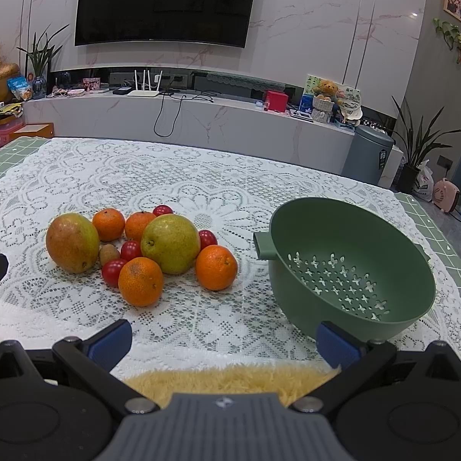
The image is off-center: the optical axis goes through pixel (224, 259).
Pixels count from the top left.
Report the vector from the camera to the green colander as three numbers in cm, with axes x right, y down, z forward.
(15.7, 1.5, 36.8)
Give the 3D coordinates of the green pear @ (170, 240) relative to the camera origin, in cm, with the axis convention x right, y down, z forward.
(-5.4, -1.5, 28.5)
